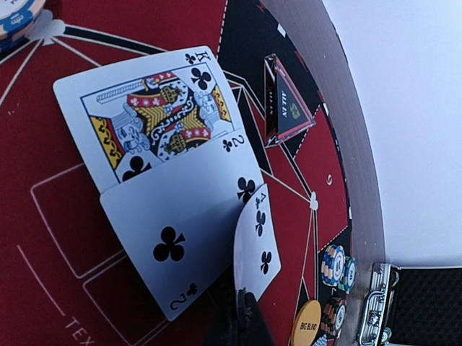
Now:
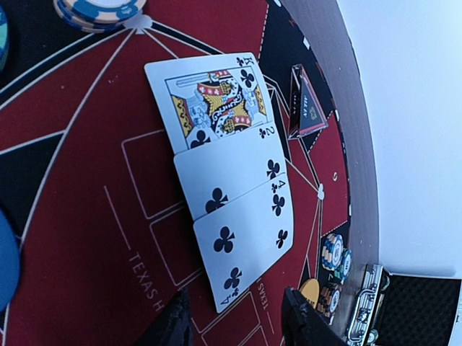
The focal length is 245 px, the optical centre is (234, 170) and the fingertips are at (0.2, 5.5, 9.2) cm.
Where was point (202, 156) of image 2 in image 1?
[141, 189]
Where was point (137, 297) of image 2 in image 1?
out of view
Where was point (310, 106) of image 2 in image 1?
[291, 103]
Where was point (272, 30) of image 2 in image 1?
[235, 18]
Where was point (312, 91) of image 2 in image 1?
[291, 85]
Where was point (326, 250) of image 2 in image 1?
[326, 266]
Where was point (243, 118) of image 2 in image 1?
[198, 130]
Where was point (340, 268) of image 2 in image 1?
[343, 280]
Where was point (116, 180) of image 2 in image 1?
[30, 237]
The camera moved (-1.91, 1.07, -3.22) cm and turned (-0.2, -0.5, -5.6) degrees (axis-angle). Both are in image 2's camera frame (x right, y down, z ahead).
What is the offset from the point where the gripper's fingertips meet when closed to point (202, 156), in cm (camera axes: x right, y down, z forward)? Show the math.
Same point in image 1: (141, 189)
Lens distortion: small
With the camera's turn undone = (141, 189) rotated by (0.2, 0.5, 5.6) degrees = (142, 179)
Parallax in x = 142 - 202 = -60 px
Pixels from centre = 142 - 234 = -92 px
Depth = (focal length * move right - pixels from centre * move ahead) / parallax = (245 * (-1.91) - (-92) * (-3.22)) / (-60) = (-467.95 - 296.24) / (-60) = -764.19 / (-60) = 12.7 cm
Right of the camera = (x - centre x) * depth / focal length = (202 - 234) * 12.7 / 245 = -1.7 cm
Down from the camera = (y - centre y) * depth / focal length = (156 - 170) * 12.7 / 245 = -0.7 cm
From the fingertips = (right, down, depth) - fingertips = (-1.7, -0.7, 12.7) - (0.2, 5.5, 9.2) = (-1.9, -6.2, 3.5) cm
Between the fingers? no
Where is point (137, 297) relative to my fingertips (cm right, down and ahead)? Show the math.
Same point in image 1: out of view, so can't triangulate
Estimated depth ≈ 9.3 cm
Right of the camera ≈ -4.3 cm
Down from the camera ≈ 5.6 cm
From the fingertips = (right, down, depth) - fingertips = (-4.3, 5.6, 9.3) - (0.2, 5.5, 9.2) = (-4.5, 0.1, 0.1) cm
Between the fingers? maybe
